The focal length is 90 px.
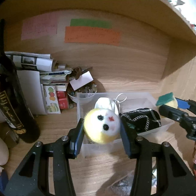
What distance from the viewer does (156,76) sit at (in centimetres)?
44.0

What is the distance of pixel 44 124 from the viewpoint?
0.244m

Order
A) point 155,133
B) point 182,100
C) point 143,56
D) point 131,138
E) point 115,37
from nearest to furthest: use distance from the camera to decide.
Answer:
point 131,138 → point 182,100 → point 155,133 → point 115,37 → point 143,56

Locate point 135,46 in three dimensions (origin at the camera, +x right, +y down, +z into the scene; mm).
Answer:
(153, -215, 322)

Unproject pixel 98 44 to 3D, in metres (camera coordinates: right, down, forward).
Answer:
(-0.001, -0.193, 0.293)

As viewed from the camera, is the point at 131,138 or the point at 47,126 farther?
the point at 47,126

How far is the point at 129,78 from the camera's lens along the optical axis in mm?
411

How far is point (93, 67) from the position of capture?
0.343 metres

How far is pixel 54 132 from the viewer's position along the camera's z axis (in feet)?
0.745

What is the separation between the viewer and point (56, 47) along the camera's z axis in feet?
0.866

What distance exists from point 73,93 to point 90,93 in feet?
0.208

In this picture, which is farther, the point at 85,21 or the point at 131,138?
the point at 85,21

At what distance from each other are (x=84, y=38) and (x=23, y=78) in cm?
23.0

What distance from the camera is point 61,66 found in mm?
266

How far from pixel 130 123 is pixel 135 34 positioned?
13.38 inches

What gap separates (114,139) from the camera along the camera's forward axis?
0.328 feet

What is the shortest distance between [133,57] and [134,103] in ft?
0.642
